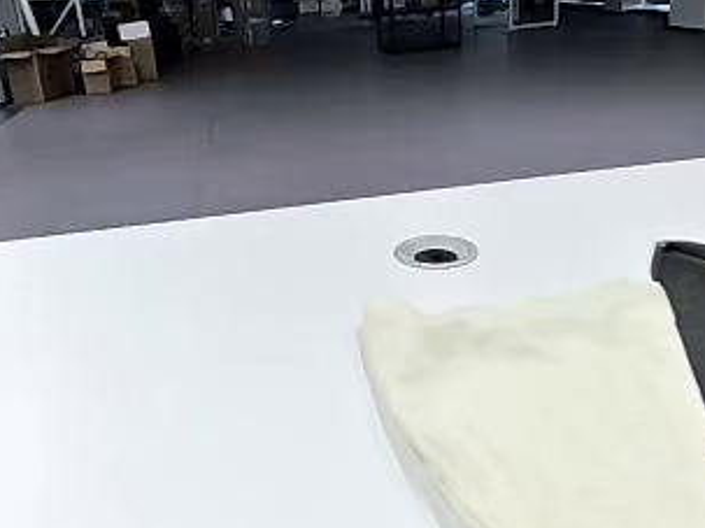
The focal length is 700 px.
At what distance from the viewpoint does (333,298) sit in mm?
466

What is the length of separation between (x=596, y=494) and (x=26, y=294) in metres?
0.395

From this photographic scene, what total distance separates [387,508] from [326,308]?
0.184m

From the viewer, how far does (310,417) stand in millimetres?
347

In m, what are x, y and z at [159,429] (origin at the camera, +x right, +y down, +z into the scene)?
(-0.094, 0.080, 0.347)

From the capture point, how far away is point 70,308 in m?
0.473

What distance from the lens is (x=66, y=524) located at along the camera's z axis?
0.288 meters

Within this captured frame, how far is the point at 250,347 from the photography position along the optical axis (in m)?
0.415

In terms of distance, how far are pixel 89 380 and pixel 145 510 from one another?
0.121 m

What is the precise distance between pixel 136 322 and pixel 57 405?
8.9 cm

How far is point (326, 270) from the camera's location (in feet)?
1.655

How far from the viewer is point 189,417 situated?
35.4 cm

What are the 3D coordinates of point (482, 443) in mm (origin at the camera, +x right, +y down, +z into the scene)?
(59, 81, 320)

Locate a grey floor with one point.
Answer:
(324, 140)

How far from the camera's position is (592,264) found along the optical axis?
19.38 inches
